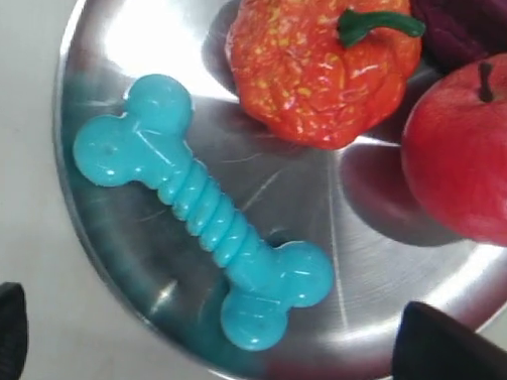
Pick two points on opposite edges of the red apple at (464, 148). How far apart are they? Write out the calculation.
Physical size ≈ 7.4 cm
Edges: (464, 67), (464, 236)
Size in the image = 236 − 67 = 169 px
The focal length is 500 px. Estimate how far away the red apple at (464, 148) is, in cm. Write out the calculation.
Depth = focal length × physical size / size in the image = 500 × 7.4 / 169 = 21.9 cm
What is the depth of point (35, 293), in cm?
24.1
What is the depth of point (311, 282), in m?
0.23
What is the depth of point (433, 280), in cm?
26.6
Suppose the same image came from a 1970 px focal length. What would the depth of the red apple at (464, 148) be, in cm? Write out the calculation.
Depth = focal length × physical size / size in the image = 1970 × 7.4 / 169 = 86.3 cm
